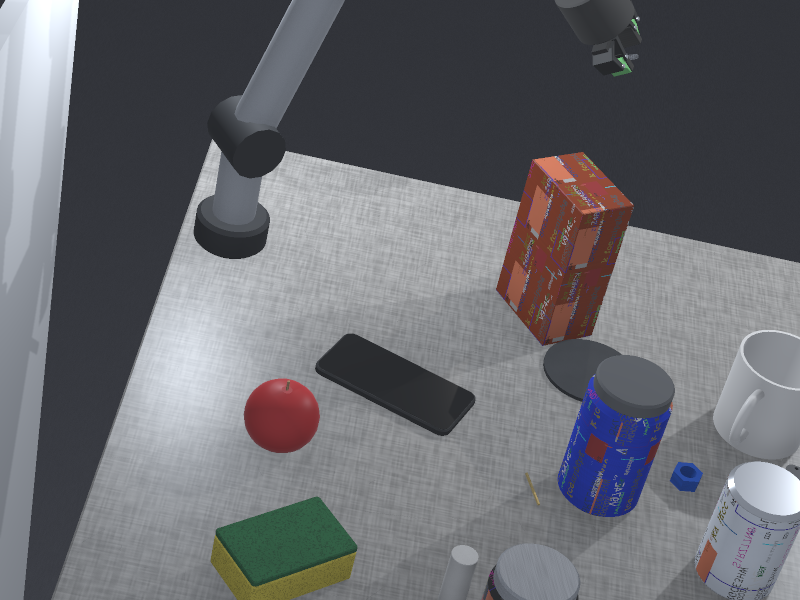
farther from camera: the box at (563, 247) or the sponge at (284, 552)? The box
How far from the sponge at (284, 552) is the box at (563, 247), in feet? Approximately 1.5ft
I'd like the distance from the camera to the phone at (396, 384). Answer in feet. Approximately 5.8ft
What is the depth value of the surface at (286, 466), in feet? Approximately 5.4ft
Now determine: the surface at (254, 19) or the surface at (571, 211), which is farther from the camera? The surface at (254, 19)
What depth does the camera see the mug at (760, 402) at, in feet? Approximately 5.7ft
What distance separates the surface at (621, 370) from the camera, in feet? Approximately 5.3ft
